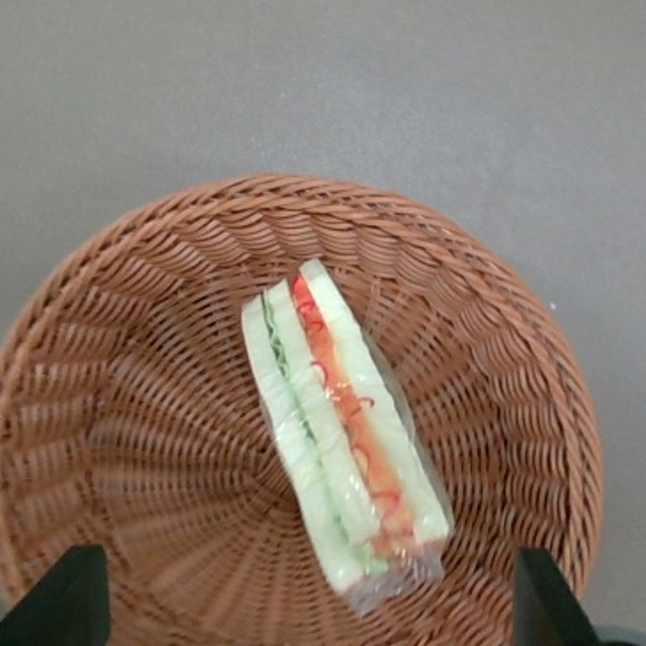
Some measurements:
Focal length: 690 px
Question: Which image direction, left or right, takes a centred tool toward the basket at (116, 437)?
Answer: left

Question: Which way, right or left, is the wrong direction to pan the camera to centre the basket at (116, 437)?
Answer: right

